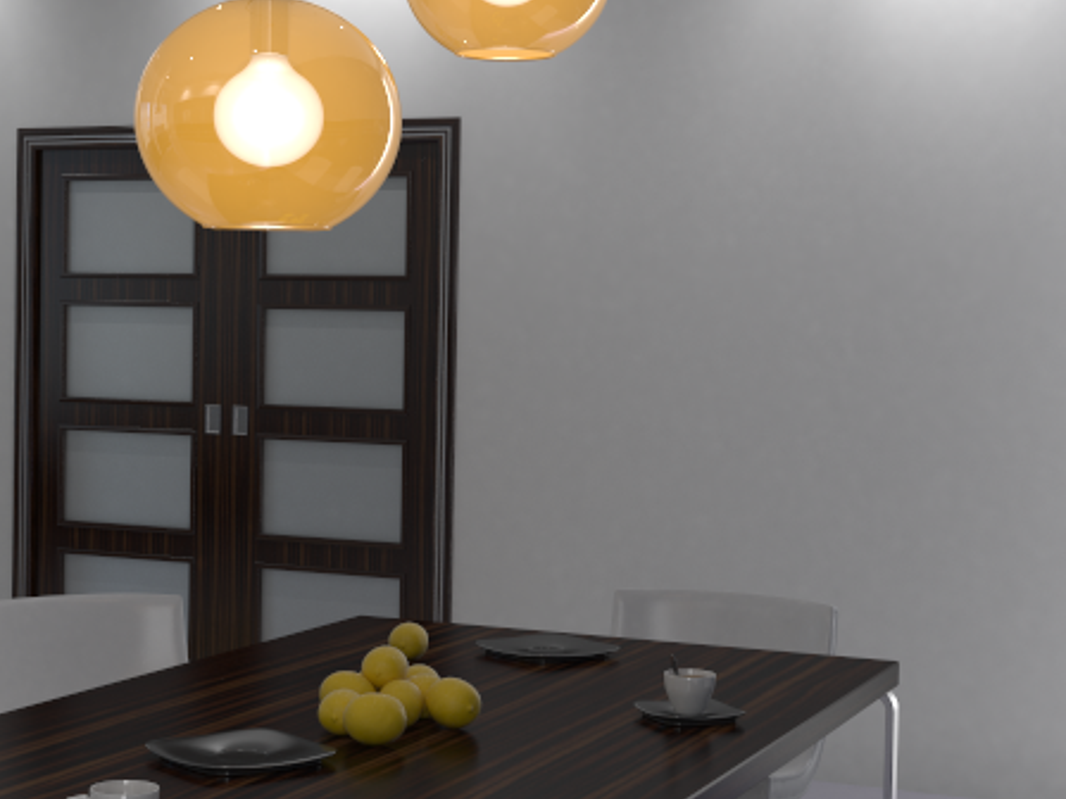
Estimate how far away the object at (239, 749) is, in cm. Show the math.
Edges: (162, 761), (325, 744)
Physical size: about 23.0 cm
Apparent size = sqrt((325 - 162)^2 + (761 - 744)^2) = 164 px
Focal length: about 2110 px
Distance from the camera = focal length * physical size / apparent size = 2110 * 23.0 / 164 = 295.9 cm
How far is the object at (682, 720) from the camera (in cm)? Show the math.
Edges: (638, 710), (743, 711)
Physical size: about 16.6 cm
Apparent size = sqrt((743 - 638)^2 + (711 - 710)^2) = 105 px
Distance from the camera = focal length * physical size / apparent size = 2110 * 16.6 / 105 = 333.6 cm
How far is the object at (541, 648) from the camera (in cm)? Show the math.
Edges: (480, 648), (620, 648)
Physical size: about 26.3 cm
Apparent size = 620 - 480 = 140 px
Distance from the camera = focal length * physical size / apparent size = 2110 * 26.3 / 140 = 396.4 cm
